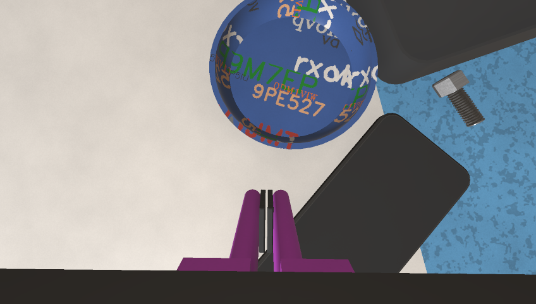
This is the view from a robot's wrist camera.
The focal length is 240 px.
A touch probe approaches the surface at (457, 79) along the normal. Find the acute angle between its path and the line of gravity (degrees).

0°.

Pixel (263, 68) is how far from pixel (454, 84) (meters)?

0.12 m.

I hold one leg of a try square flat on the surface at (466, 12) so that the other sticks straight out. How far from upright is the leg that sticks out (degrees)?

0°.

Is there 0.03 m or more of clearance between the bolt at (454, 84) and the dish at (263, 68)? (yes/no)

Yes.

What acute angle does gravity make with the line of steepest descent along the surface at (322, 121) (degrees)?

90°.

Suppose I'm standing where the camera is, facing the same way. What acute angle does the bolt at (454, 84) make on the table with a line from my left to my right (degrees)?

59°.

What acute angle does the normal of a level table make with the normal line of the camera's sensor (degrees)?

4°.

